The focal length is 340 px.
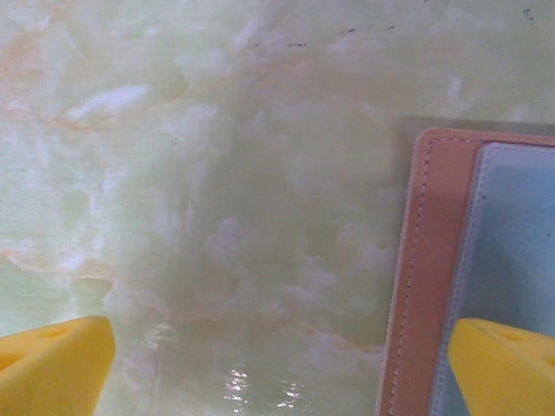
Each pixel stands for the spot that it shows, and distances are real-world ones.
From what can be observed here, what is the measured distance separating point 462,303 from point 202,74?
106mm

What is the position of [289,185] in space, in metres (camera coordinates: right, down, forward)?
(0.004, -0.007, 0.107)

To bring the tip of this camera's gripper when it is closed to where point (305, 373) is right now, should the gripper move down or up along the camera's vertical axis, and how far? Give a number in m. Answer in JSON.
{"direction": "down", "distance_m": 0.021}

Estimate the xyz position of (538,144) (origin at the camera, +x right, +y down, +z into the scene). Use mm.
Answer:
(69, -17, 89)

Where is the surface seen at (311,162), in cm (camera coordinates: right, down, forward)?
(1.1, -1.4, 10.6)

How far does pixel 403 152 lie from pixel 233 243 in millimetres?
59

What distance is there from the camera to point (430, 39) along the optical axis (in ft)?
0.335

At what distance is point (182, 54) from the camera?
11.3 cm

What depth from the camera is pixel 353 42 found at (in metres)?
0.105

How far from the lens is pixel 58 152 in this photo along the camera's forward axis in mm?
118

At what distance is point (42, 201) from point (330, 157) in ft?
0.332

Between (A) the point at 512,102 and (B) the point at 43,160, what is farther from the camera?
(B) the point at 43,160

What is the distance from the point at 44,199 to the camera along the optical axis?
0.119m

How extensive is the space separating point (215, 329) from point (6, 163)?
0.096m

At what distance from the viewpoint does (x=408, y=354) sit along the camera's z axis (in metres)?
0.101

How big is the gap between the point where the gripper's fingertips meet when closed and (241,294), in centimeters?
1.8

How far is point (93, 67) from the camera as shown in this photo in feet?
0.384

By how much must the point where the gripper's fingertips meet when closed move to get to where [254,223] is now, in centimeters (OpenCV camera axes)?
(-0.8, -2.5, 1.3)

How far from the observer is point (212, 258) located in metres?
0.110

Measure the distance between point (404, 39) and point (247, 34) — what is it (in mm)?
49

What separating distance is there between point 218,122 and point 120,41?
0.046 metres

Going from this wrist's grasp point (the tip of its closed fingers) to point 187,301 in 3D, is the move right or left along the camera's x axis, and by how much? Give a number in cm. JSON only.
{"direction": "left", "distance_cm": 3.0}

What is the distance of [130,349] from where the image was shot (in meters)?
0.113
